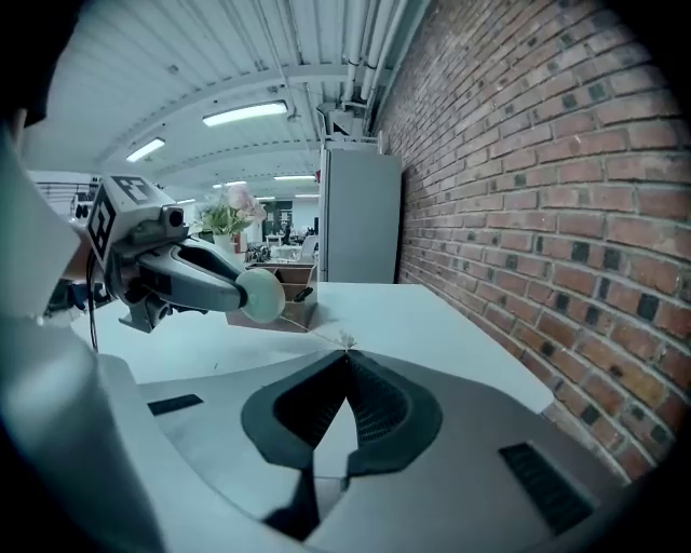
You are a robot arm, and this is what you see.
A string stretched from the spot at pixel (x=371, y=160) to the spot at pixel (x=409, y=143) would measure 32.7 cm.
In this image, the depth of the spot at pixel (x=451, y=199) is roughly 61.7 cm.
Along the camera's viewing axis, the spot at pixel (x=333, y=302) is 48.7 cm out.
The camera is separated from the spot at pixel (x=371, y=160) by 96.4 cm.
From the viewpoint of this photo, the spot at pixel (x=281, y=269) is 40.6 cm away.
